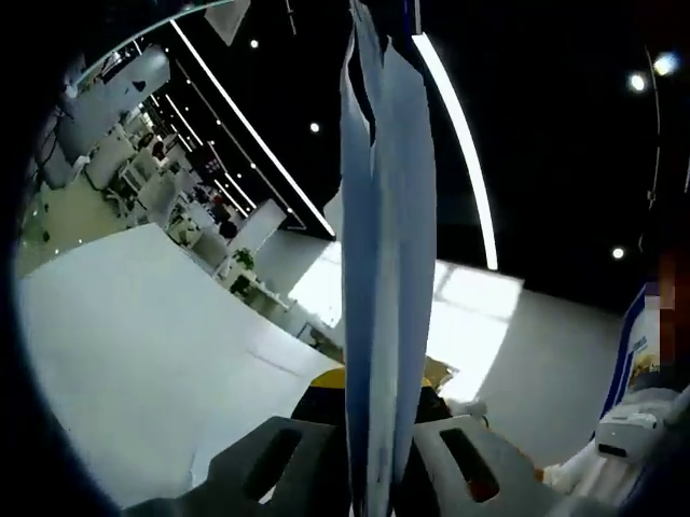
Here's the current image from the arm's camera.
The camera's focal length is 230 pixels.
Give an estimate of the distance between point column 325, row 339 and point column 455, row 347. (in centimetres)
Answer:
177.9
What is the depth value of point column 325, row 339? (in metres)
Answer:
3.074
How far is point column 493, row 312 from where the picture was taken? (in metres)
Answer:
2.465
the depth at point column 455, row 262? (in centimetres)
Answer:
333.3
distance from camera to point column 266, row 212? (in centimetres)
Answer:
559.0
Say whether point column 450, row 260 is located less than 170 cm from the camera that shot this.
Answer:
No
